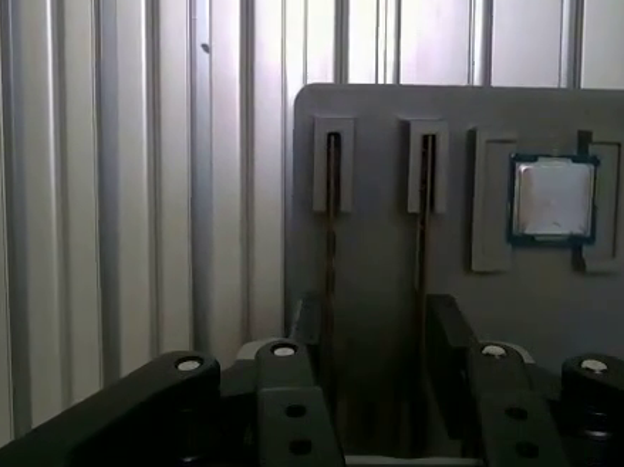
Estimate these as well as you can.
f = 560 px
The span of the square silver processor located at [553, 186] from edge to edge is 1.3 in.
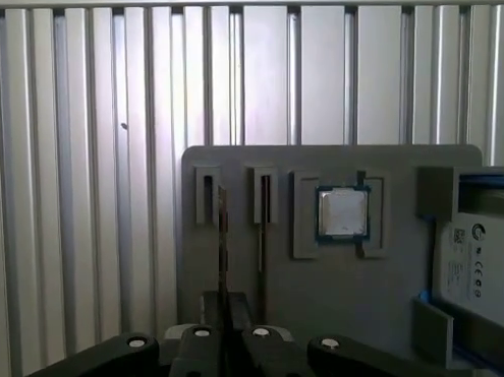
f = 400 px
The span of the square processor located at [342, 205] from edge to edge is 1.3 in.
